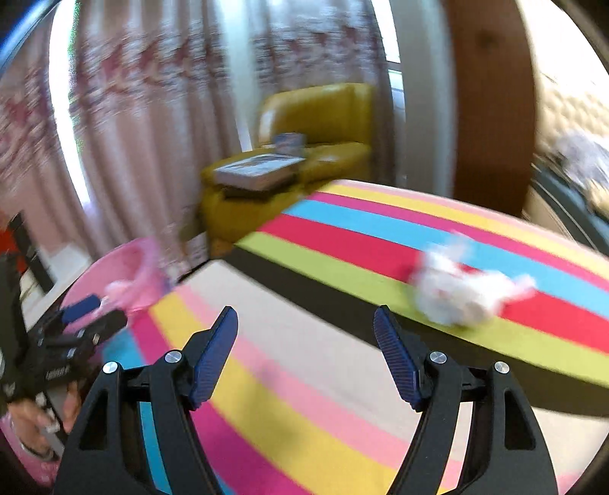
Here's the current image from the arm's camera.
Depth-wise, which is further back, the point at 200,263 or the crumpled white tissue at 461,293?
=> The point at 200,263.
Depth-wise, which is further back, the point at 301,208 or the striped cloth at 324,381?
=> The point at 301,208.
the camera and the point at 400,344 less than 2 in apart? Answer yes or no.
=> No.
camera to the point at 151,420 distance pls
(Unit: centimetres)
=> 14.5 cm.
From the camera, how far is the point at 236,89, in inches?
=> 52.9 in.
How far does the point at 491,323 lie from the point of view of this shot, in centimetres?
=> 17.5 cm.
